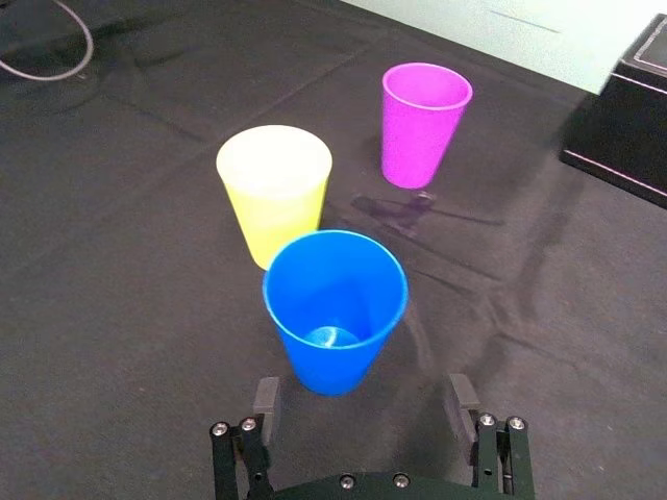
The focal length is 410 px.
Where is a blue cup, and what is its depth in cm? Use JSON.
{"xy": [335, 308], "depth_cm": 24.5}
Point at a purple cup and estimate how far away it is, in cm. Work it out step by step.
Pixel: (422, 122)
Endpoints: (384, 177), (437, 66)
Apparent size = sqrt((437 - 384)^2 + (177 - 66)^2) = 123 px
Actual size: about 9.3 cm
Distance from the camera = focal length * actual size / apparent size = 410 * 9.3 / 123 = 31.0 cm
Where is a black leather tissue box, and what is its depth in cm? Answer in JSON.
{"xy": [625, 125], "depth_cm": 32.8}
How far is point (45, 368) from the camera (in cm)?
23.5
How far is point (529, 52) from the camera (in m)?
0.71
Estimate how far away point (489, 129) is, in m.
0.41
